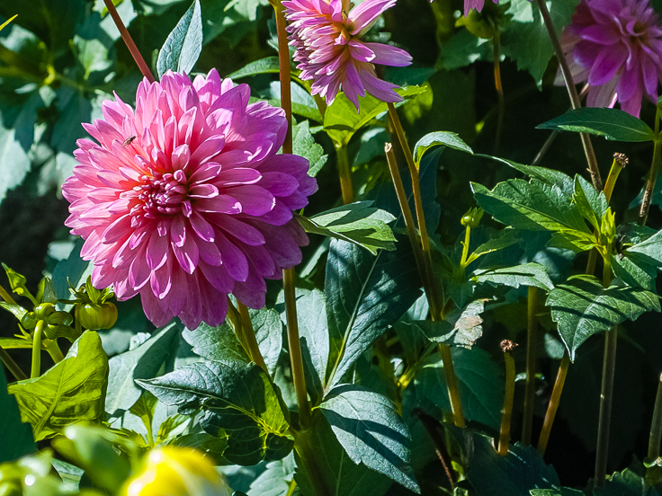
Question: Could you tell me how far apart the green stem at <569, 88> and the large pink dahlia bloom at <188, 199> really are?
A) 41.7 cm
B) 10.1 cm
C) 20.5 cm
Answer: C

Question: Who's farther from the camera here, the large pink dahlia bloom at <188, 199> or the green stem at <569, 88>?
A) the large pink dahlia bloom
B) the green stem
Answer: B

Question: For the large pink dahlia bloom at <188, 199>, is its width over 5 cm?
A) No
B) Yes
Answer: B

